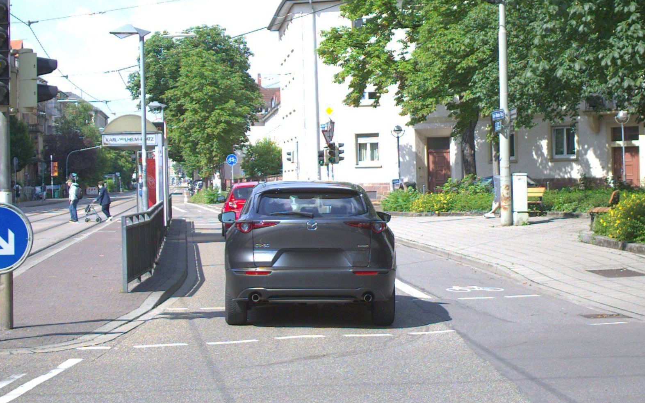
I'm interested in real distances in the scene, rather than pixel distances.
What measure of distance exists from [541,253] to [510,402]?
627 inches

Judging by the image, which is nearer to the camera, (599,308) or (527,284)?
(599,308)

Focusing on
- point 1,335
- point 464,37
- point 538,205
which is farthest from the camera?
point 464,37

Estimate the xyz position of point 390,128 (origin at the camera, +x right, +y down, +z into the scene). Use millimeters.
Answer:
(3331, -3526, 68494)

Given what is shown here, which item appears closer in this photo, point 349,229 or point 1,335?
point 1,335

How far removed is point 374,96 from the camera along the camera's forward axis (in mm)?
62677

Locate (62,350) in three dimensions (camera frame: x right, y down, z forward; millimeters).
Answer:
(-2336, 1326, 12610)

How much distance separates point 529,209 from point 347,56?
91.2ft

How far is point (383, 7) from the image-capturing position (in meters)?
60.8

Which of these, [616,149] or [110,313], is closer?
[110,313]

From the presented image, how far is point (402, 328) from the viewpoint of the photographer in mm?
13870

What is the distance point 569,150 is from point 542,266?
43548mm

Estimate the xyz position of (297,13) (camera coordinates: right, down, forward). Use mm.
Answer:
(-1282, -9795, 73537)

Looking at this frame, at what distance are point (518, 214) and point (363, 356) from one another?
24.6 meters

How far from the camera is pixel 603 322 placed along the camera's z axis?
15.3 m

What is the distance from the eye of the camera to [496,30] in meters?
42.9

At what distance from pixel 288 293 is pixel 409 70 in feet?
159

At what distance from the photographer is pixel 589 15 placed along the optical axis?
71.1 ft

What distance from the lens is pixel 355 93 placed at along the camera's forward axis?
227 ft

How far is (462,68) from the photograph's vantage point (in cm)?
5114

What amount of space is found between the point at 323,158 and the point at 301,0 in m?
7.79

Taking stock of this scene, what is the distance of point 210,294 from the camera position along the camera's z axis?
19.1 m

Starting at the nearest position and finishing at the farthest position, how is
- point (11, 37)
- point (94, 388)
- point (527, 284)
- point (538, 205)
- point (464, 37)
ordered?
point (94, 388) < point (11, 37) < point (527, 284) < point (538, 205) < point (464, 37)
